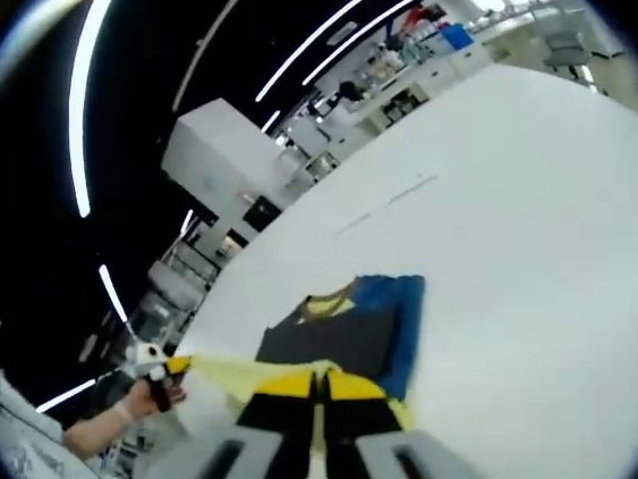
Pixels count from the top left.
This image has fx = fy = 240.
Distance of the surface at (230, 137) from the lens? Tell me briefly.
Its depth is about 2.78 metres.
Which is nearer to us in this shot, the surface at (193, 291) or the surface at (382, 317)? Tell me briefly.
The surface at (382, 317) is closer to the camera.
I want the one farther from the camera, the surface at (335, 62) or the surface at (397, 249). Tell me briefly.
That would be the surface at (335, 62).
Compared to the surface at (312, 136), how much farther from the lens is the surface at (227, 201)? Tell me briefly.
It's 0.67 metres farther away.
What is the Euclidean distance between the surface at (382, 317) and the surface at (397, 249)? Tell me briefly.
Straight line: 0.13 metres.
